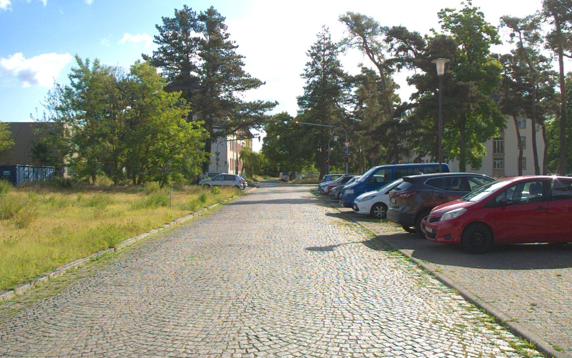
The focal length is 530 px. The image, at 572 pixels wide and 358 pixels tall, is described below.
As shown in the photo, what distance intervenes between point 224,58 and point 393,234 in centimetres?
5081

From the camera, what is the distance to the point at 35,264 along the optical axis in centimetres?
875

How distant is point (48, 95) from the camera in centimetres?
4247

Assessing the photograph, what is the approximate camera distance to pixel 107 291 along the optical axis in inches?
285

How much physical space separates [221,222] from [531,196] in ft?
31.8

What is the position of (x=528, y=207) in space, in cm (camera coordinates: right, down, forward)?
(490, 54, 1060)

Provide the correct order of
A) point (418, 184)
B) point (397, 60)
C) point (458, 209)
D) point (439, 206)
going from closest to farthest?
point (458, 209) → point (439, 206) → point (418, 184) → point (397, 60)

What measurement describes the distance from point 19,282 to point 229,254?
3.92 meters

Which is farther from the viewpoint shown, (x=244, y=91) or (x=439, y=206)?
(x=244, y=91)

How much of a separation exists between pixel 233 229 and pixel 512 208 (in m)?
7.50

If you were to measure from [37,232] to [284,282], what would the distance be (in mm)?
9066

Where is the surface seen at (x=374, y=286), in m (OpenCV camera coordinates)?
(1.24, 1.43, 7.43)

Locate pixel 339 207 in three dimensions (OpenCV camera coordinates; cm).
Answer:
(261, 131, 2572)

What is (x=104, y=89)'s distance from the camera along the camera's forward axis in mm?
41382

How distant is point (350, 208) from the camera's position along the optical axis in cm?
2479

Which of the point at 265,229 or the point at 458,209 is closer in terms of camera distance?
the point at 458,209

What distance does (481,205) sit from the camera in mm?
10653

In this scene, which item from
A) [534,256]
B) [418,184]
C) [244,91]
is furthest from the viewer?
[244,91]

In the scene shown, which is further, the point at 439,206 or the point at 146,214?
the point at 146,214

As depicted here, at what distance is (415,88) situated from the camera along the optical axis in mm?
44347

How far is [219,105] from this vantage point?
7141 centimetres

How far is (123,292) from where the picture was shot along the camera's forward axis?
7.15 m

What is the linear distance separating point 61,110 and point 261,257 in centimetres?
3618
